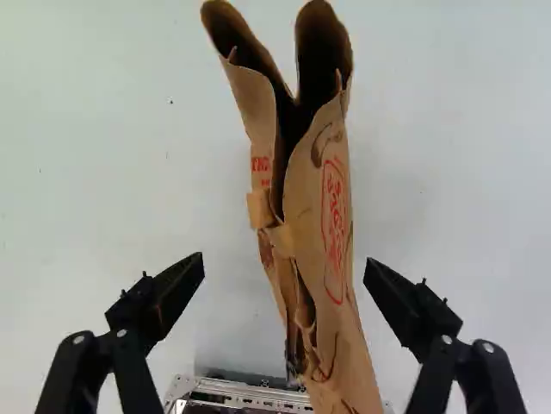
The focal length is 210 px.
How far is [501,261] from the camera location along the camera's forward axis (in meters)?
0.511

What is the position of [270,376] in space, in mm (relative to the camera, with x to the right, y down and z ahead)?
(-36, 461, 585)

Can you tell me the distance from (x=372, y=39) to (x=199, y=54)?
0.345 metres

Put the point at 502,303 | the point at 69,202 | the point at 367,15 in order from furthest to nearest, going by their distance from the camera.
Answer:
1. the point at 502,303
2. the point at 69,202
3. the point at 367,15

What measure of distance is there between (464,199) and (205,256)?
632mm

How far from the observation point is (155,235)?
0.494 m

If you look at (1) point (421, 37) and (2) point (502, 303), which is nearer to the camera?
(1) point (421, 37)

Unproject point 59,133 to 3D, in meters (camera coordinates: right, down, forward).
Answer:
(-0.494, -0.182, 0.439)

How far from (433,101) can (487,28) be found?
17.6cm

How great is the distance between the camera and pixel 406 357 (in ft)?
1.882

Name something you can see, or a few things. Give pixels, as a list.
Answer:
- bag (301, 194)

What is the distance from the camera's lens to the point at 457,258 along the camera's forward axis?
20.04 inches

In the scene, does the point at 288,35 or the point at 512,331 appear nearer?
the point at 288,35

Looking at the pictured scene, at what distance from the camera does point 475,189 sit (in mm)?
470

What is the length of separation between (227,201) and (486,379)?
458 millimetres

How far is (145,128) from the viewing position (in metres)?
0.438

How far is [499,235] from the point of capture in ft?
1.623

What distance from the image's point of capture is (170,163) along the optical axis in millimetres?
455
